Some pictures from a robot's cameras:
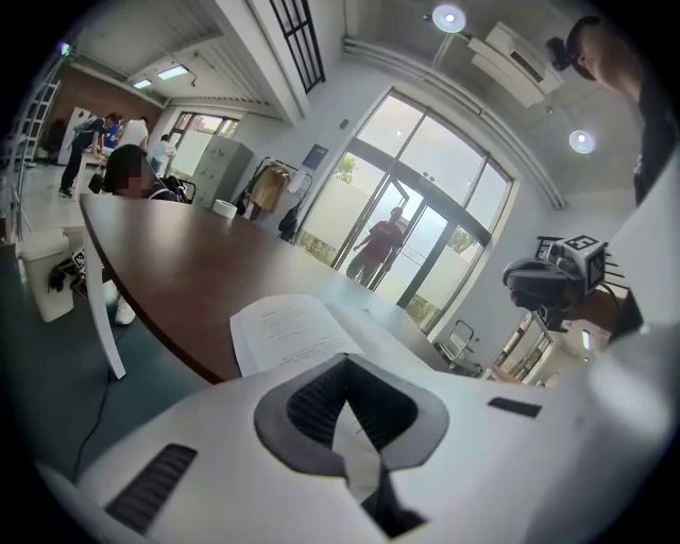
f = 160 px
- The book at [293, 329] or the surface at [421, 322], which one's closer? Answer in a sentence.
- The book at [293, 329] is nearer the lens.
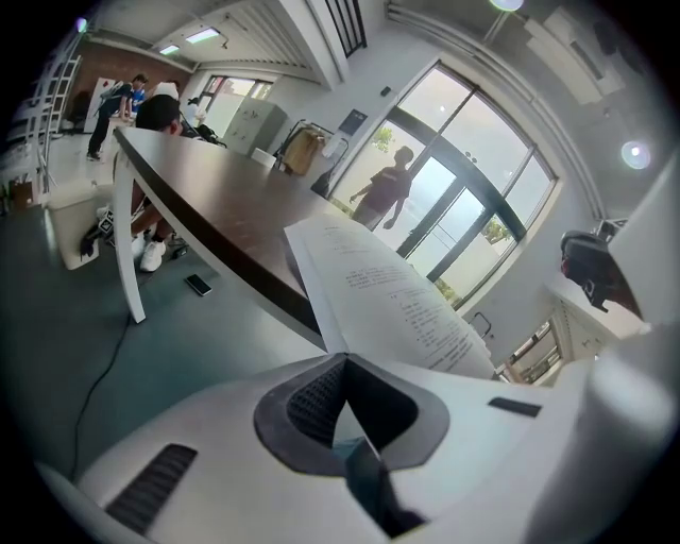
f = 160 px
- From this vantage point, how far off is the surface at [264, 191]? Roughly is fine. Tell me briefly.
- Close to 27 cm.
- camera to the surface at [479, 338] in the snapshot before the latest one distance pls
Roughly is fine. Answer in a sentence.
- The depth is 279 cm.
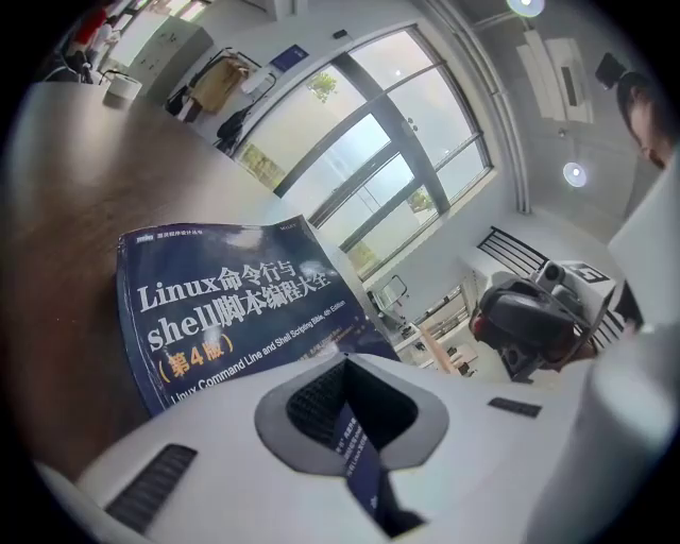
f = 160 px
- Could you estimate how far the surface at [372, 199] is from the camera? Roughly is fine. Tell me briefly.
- Depth: 273 cm.
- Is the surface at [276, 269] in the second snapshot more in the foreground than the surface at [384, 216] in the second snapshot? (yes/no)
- yes
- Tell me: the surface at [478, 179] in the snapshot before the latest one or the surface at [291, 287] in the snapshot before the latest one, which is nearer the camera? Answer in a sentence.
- The nearer one is the surface at [291, 287] in the snapshot before the latest one.
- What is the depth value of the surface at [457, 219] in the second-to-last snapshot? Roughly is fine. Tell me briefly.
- About 250 cm.
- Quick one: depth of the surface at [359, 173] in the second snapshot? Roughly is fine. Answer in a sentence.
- The depth is 267 cm.
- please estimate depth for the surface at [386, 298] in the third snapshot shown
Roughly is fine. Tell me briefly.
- Somewhere near 321 cm.
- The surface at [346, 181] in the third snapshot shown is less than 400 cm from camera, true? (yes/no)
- yes
